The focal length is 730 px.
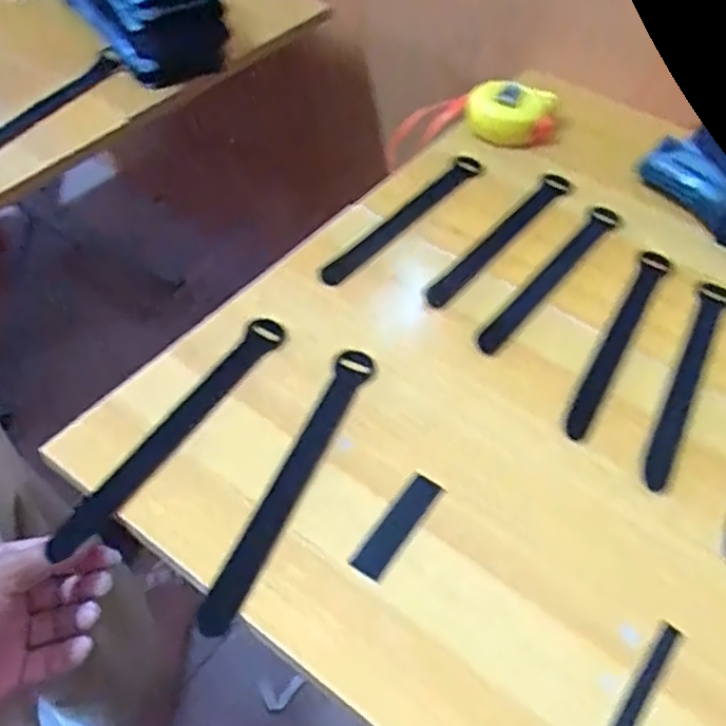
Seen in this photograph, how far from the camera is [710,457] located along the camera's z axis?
1.438 ft

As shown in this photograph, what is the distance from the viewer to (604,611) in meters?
0.38

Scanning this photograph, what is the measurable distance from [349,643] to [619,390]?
237 millimetres

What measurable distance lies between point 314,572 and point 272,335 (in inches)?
6.71

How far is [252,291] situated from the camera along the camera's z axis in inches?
19.84

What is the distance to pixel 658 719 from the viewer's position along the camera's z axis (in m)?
0.35

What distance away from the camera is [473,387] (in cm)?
47.0

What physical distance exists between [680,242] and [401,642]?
0.39 metres

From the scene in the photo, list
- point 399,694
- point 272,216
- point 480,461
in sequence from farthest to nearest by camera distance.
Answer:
point 272,216 > point 480,461 > point 399,694

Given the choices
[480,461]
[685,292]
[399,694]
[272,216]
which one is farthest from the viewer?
[272,216]

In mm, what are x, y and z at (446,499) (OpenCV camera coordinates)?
(48, 78, 414)

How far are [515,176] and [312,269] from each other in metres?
0.21

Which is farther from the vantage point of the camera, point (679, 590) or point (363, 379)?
point (363, 379)

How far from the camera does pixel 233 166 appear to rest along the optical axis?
2.823 ft

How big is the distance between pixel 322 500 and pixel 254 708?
0.50 metres

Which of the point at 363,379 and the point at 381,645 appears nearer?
the point at 381,645

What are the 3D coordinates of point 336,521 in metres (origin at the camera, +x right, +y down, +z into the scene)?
(-0.015, 0.087, 0.397)

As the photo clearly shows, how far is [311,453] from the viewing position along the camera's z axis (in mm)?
431

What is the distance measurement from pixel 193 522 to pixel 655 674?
0.26m

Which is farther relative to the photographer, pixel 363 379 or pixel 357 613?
pixel 363 379

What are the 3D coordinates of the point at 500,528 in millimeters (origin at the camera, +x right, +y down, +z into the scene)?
(77, 93, 407)

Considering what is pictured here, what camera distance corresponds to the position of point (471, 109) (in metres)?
0.65

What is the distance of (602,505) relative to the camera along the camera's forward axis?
1.367 feet
